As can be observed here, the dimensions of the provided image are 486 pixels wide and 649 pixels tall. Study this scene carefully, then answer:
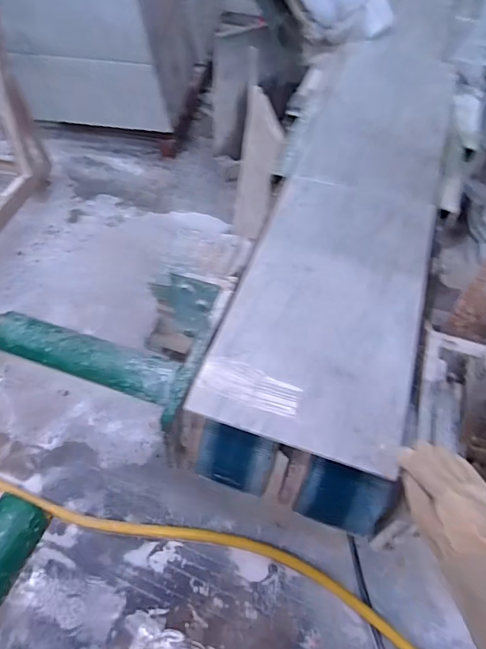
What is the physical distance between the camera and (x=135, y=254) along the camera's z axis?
75.91 inches

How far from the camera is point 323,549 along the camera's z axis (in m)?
1.268

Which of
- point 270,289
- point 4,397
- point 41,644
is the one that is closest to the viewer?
point 270,289

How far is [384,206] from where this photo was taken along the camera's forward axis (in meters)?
0.977

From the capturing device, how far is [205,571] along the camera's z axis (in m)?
1.209

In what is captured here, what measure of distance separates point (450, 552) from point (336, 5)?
4.897ft

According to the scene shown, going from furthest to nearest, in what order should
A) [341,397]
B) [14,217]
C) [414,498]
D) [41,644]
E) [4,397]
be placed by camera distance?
[14,217]
[4,397]
[41,644]
[341,397]
[414,498]

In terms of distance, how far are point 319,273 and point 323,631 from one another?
0.931 meters

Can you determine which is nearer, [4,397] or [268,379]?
[268,379]

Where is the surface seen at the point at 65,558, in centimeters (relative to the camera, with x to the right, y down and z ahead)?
(-48.8, 64.2, 119.0)

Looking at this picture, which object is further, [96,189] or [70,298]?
[96,189]

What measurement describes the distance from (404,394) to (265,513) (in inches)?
30.43

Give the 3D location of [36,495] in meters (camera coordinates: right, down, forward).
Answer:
(-0.622, 0.515, 1.302)

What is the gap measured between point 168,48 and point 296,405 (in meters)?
2.075

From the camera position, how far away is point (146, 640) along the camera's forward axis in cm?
110.2

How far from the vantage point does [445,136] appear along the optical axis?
3.541 ft

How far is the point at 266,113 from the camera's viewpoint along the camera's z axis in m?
1.325

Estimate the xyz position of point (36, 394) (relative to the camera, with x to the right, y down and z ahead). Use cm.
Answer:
(-70.9, 24.3, 150.4)

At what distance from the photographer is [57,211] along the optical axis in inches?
81.23

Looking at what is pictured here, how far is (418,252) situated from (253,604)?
95.9 centimetres

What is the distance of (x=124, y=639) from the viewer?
43.24 inches

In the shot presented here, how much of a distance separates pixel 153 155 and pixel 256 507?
6.043 feet
